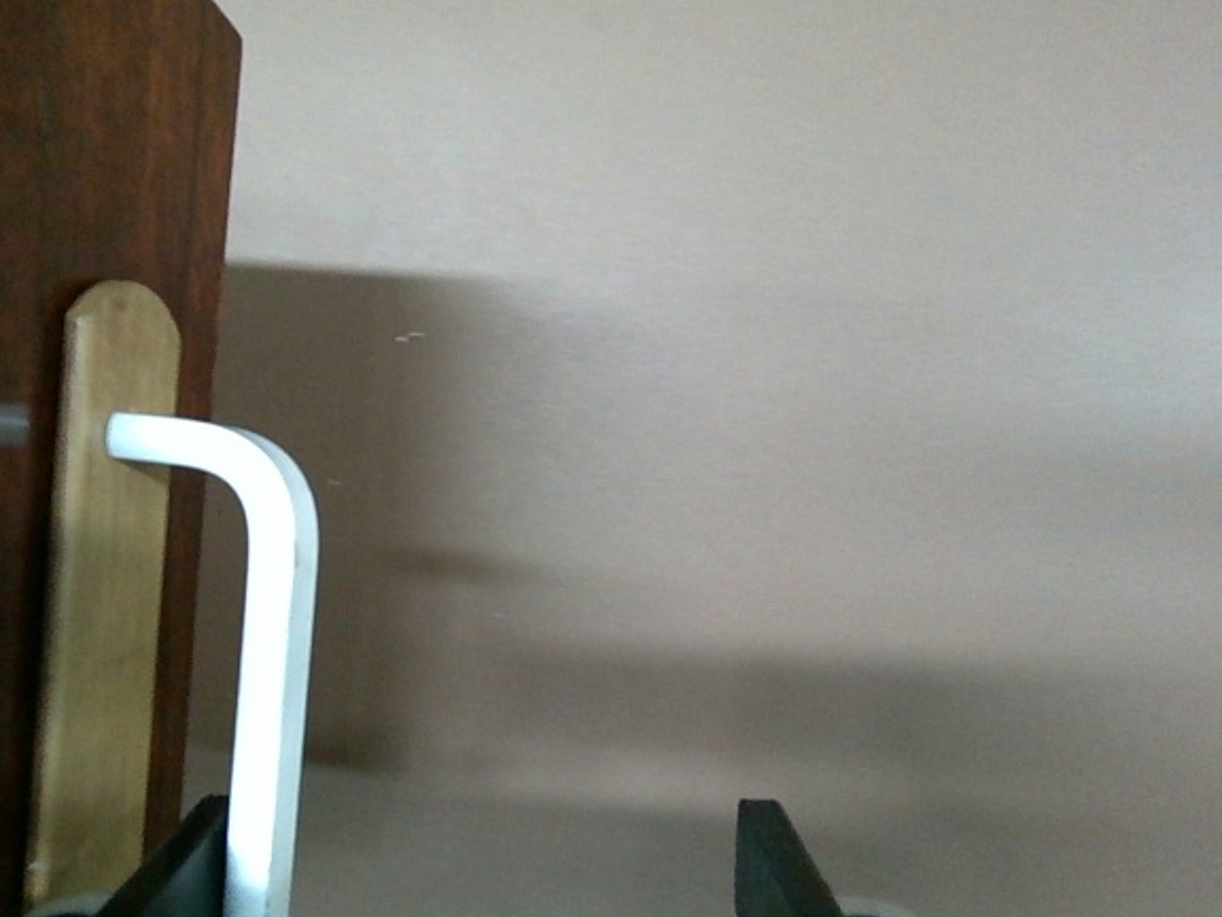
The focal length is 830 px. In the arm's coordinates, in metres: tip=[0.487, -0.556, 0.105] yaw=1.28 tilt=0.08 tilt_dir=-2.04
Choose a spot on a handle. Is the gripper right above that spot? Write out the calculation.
Handle: at (272, 669)
Where the gripper would land: (547, 667)
Error right in the image ≈ -0.030 m
Error up in the image ≈ 0.040 m
Image right, in the arm's axes = (cos(yaw), sin(yaw)) = (cos(1.28), sin(1.28)) = (0.287, 0.958)
Image up, in the arm's axes = (-sin(yaw), cos(yaw)) = (-0.958, 0.287)
Move = error right × image right + error up × image up = -0.030 × (0.287, 0.958) + 0.040 × (-0.958, 0.287) = (-0.047, -0.017) m
Target = tip + move = (0.487, -0.556) + (-0.047, -0.017) = (0.440, -0.573) m
Length of the move = √((-0.047)² + (-0.017)²) = 0.050 m
Lined up (within 0.02 m)? 0.050 ≥ 0.02, so no
